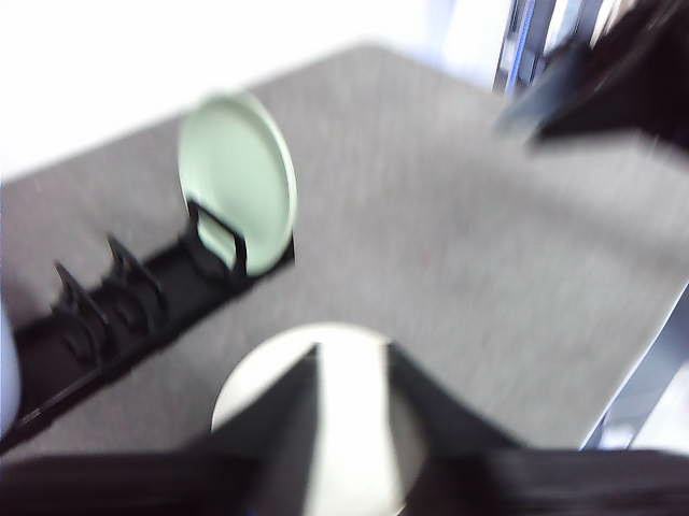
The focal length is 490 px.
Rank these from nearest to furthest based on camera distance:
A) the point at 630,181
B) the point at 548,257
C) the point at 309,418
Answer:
1. the point at 309,418
2. the point at 548,257
3. the point at 630,181

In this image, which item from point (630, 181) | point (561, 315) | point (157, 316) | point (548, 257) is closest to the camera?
point (157, 316)

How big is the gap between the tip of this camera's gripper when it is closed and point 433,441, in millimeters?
41

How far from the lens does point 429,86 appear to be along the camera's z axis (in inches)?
37.87

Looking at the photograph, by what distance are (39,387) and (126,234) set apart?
235mm

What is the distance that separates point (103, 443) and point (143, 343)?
9.9cm

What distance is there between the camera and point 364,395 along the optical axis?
1.596 ft

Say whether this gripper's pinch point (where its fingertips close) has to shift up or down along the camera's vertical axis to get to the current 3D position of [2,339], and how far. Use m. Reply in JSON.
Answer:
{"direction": "down", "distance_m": 0.029}

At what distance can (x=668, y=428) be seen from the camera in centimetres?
48.3

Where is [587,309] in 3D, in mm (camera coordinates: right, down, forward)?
(278, 60, 582)

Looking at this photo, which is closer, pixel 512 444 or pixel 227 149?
pixel 512 444

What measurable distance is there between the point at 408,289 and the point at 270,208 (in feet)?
0.628

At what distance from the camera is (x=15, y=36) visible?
0.624 meters

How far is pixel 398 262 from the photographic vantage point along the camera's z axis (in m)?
0.624

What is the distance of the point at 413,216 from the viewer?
68.9 centimetres

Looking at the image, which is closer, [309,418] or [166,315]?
[309,418]

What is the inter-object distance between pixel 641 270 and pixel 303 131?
55.0 centimetres

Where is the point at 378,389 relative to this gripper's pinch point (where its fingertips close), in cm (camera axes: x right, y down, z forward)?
(2.5, 10.3, 36.9)

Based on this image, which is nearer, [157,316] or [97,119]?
[157,316]

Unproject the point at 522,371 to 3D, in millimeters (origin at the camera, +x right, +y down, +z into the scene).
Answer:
(180, 120, 520)

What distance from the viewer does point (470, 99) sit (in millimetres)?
928

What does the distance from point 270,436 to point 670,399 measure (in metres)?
0.554

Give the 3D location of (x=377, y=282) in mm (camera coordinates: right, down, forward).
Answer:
(30, 29, 601)

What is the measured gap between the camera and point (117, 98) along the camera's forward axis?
0.777 metres

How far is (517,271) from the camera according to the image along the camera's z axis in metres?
0.621

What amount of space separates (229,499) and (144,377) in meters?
0.481

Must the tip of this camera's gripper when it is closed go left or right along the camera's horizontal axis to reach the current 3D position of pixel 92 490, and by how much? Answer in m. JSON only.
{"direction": "left", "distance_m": 0.029}
